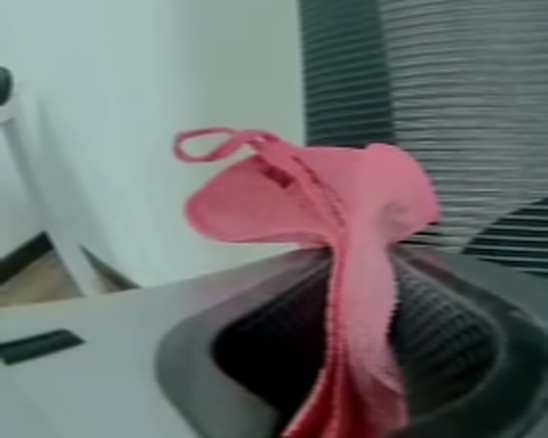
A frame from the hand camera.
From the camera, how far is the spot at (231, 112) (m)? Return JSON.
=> {"estimate_m": 0.330}
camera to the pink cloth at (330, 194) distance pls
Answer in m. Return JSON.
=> {"estimate_m": 0.103}
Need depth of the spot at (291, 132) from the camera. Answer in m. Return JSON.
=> {"estimate_m": 0.296}
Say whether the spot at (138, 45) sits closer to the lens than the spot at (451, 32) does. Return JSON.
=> {"estimate": false}
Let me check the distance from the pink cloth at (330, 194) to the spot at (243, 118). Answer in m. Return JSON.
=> {"estimate_m": 0.247}
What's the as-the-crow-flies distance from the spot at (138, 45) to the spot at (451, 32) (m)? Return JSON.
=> {"estimate_m": 0.414}
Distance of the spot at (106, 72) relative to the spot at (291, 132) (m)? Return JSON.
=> {"estimate_m": 0.365}
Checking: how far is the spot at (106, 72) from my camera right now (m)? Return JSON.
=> {"estimate_m": 0.455}
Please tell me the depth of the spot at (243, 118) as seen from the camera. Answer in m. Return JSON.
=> {"estimate_m": 0.324}
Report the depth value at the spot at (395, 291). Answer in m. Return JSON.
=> {"estimate_m": 0.099}
